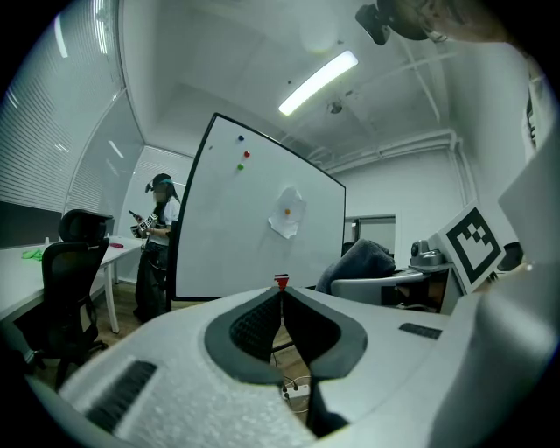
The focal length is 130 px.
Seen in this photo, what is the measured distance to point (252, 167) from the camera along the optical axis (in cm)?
65.5

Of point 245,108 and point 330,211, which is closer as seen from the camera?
point 330,211

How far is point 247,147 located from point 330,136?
116.58 inches

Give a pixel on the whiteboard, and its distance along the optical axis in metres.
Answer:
(227, 246), 0.572 metres

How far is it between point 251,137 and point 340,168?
248.0cm

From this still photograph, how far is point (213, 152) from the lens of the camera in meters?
0.541

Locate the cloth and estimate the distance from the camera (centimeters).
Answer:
(360, 262), 14.3 centimeters

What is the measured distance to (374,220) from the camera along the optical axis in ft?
7.174

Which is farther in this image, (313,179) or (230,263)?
(313,179)

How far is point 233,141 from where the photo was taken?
1.950 feet

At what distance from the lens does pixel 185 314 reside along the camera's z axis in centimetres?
5.9

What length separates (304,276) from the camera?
0.844 meters

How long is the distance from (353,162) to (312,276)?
7.989ft

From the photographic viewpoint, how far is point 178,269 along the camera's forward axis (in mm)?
445

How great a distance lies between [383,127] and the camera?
1840 millimetres

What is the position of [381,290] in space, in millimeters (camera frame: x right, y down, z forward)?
(104, 67, 106)

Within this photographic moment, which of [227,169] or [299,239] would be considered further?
[299,239]

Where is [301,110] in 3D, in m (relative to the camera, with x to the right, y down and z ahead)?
(0.450, -2.306, 2.188)

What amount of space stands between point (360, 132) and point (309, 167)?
257.6 centimetres
